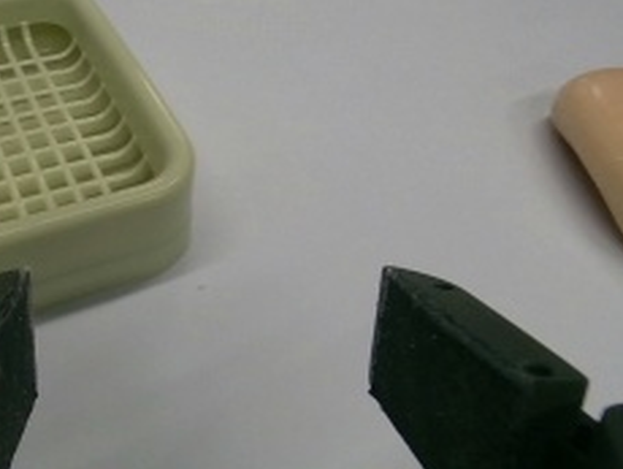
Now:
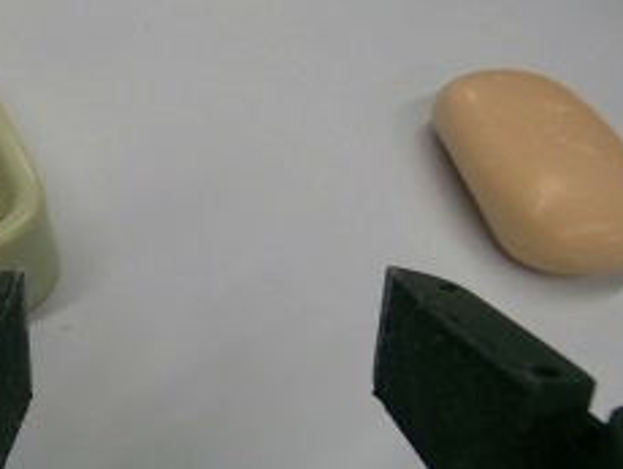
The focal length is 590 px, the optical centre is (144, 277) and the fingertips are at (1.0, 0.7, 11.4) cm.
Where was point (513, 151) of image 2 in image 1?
out of view
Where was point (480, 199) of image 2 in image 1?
[608, 193]
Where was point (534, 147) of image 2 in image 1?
out of view
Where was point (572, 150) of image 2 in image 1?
out of view
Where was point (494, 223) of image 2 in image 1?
[622, 218]
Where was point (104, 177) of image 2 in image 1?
[226, 152]
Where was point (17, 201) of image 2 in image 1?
[166, 163]
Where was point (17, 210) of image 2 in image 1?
[167, 171]
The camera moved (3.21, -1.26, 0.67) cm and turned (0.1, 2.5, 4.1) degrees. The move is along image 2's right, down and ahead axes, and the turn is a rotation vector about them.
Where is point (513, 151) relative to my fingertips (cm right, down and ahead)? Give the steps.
Same point in image 1: out of view, so can't triangulate
Depth ≈ 19.3 cm
Right of the camera ≈ 12.2 cm
Down from the camera ≈ -4.2 cm
From the fingertips = (right, down, depth) - fingertips = (12.2, -4.2, 19.3) - (1.0, 0.7, 11.4) = (11.2, -4.9, 7.9) cm
Between the fingers? no
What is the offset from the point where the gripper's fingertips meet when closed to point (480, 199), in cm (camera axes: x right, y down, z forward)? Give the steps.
Same point in image 1: (608, 193)
Lens distortion: small
With the camera's turn undone = (608, 193) rotated by (-0.1, -2.5, -4.1) degrees = (561, 166)
Parallax in x = 561 - 480 = 81 px
Pixels from centre = 561 - 144 = 417 px
Depth = (focal length × move right - pixels from centre × move ahead) / parallax = (590 × 3.21 - 417 × 0.67) / 81 = (1893.9 - 279.39) / 81 = 1614.51 / 81 = 19.9 cm
Right of the camera ≈ 11.5 cm
Down from the camera ≈ -2.6 cm
From the fingertips = (right, down, depth) - fingertips = (11.5, -2.6, 19.9) - (1.0, 0.7, 11.4) = (10.5, -3.3, 8.5) cm
Between the fingers? no
